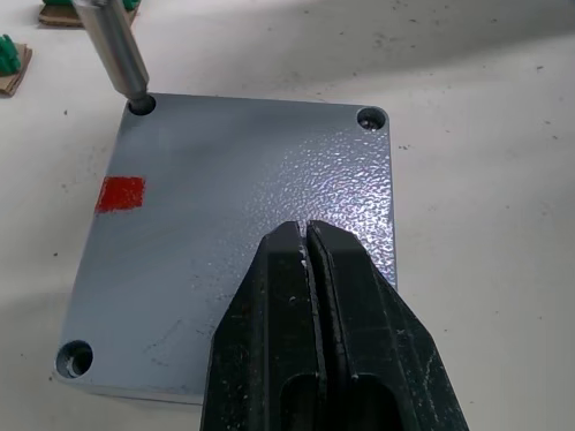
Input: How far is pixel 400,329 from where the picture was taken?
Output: About 6.7 centimeters.
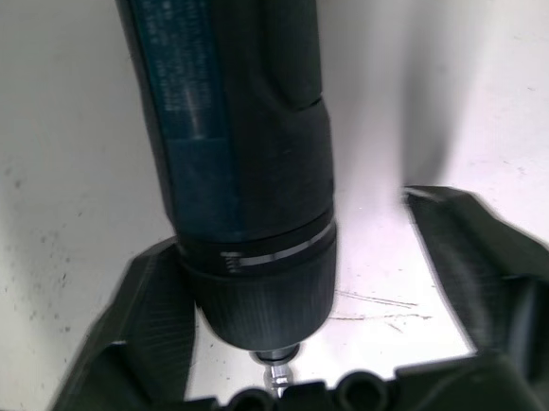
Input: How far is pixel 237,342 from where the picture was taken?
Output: About 9.2 centimeters.
